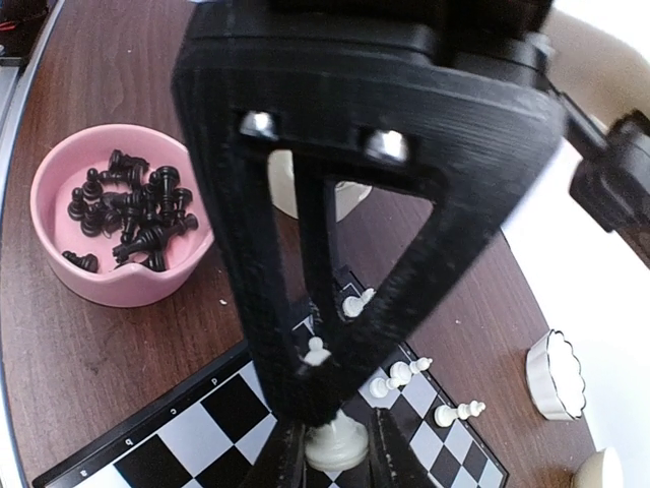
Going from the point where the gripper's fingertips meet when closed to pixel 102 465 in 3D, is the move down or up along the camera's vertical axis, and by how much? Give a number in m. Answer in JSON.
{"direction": "down", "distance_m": 0.059}

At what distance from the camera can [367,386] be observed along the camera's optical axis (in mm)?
241

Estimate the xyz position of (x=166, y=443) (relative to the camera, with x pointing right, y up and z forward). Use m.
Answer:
(-0.088, -0.108, 0.148)

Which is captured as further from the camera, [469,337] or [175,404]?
[469,337]

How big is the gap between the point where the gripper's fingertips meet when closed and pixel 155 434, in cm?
12.0

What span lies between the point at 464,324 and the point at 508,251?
27.4 centimetres

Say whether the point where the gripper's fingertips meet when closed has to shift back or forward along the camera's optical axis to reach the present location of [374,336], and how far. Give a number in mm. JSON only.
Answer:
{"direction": "back", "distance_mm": 31}

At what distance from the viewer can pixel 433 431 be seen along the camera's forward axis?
0.818 ft

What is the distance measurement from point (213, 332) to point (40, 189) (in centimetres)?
14.8

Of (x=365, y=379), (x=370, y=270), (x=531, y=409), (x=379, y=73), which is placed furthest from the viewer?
(x=531, y=409)

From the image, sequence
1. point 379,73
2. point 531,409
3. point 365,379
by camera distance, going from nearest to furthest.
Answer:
point 379,73 < point 365,379 < point 531,409

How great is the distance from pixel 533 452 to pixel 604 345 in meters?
0.29

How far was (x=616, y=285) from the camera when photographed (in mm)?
456

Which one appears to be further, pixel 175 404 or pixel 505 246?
pixel 505 246

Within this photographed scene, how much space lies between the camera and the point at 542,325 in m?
0.52

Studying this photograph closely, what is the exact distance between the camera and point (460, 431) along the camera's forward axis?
0.869 ft

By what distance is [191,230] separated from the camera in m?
0.23

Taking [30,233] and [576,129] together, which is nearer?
[576,129]

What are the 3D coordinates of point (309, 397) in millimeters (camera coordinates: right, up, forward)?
(-5, -34, 71)

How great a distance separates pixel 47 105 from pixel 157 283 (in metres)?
0.22

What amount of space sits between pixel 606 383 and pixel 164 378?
27.43 inches

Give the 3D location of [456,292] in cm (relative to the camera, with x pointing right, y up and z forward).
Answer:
(15.6, -6.3, 40.4)

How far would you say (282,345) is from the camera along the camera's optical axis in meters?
0.07

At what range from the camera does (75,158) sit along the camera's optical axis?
0.621ft

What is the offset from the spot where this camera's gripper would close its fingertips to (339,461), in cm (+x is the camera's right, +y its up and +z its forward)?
(0.1, -0.4, -1.3)

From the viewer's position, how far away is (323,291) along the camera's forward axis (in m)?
0.11

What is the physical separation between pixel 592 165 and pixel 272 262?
0.258 feet
